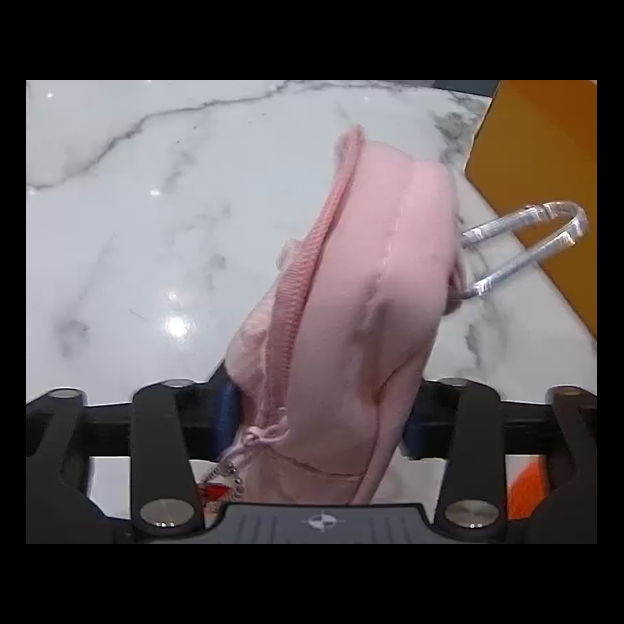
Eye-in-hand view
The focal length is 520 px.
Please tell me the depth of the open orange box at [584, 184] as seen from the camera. 26.8 cm
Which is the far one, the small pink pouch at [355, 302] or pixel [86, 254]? pixel [86, 254]
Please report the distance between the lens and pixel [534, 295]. 29.2 cm
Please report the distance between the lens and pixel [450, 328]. 25.6 cm
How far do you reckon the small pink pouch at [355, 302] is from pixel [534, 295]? 23.9 cm
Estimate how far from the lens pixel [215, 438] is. 10.2 cm
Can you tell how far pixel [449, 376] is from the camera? 23.6 cm
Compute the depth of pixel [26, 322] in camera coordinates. 19.6 cm
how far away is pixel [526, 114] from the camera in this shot 29.9 cm
